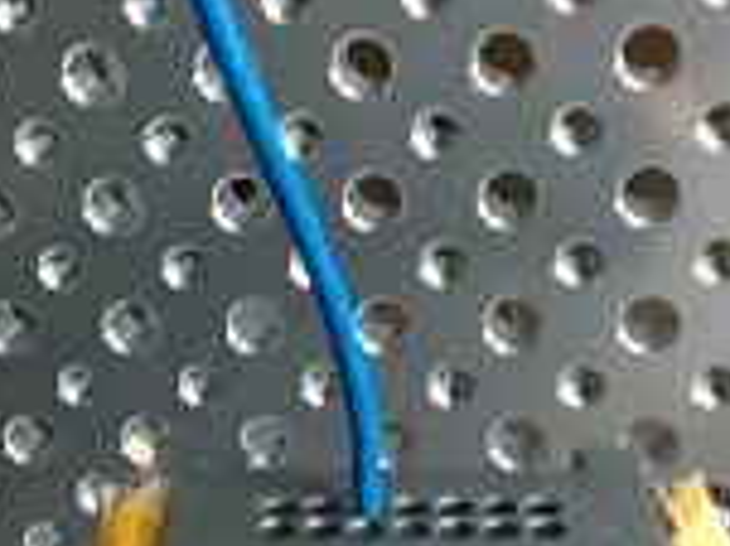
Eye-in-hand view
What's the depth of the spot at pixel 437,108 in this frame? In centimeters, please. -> ~20.9 cm
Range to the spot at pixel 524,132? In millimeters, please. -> ~208 mm
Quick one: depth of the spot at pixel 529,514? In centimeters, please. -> ~12.1 cm
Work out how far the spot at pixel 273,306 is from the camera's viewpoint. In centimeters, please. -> ~22.5 cm
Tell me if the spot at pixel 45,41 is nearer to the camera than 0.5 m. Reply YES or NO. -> YES
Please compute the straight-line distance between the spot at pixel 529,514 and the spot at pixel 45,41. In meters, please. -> ~0.123 m
